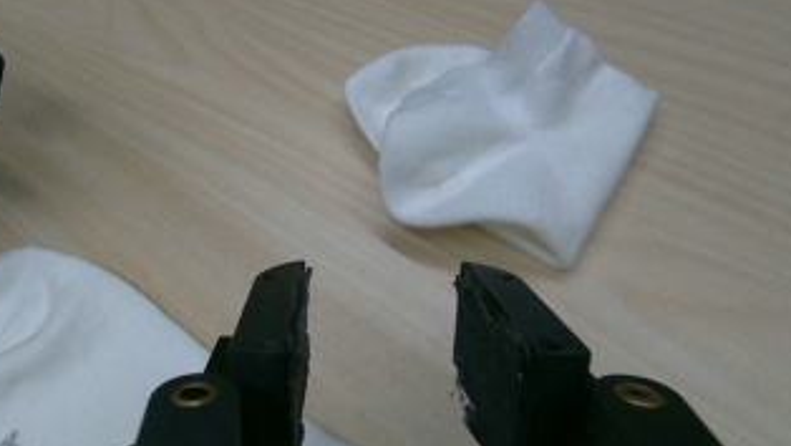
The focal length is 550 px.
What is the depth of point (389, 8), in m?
0.253
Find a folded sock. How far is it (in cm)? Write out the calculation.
Position in the image: (512, 134)
Edge pixels: (376, 61), (612, 189)
Size in the image = √((612 − 376)² + (189 − 61)²) = 268 px
True size ≈ 9.8 cm
Depth = focal length × true size / size in the image = 550 × 9.8 / 268 = 20.1 cm
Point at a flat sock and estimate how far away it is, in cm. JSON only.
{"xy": [39, 348], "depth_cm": 18.1}
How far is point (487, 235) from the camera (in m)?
0.186
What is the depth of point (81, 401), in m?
0.169
